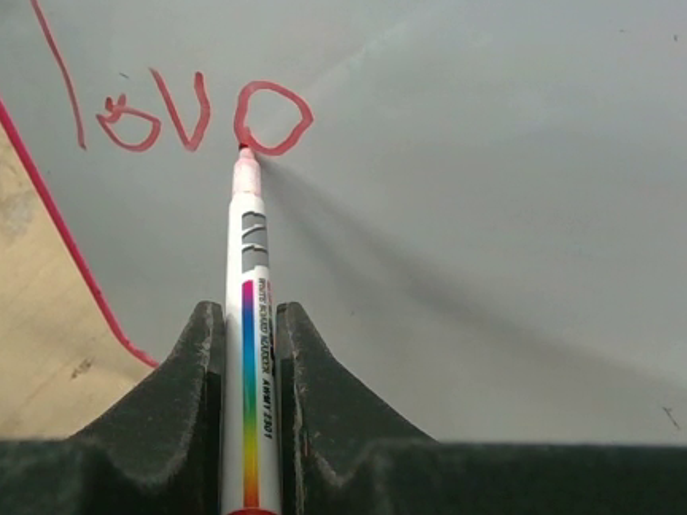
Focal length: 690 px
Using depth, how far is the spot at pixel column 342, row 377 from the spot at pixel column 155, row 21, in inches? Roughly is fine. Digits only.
5
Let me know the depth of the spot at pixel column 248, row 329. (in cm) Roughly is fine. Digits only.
14
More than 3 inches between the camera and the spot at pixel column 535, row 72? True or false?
true
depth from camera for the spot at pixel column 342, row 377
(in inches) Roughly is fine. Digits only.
4
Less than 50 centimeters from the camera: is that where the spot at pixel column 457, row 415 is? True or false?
true
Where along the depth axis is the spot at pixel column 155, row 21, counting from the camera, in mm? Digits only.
185
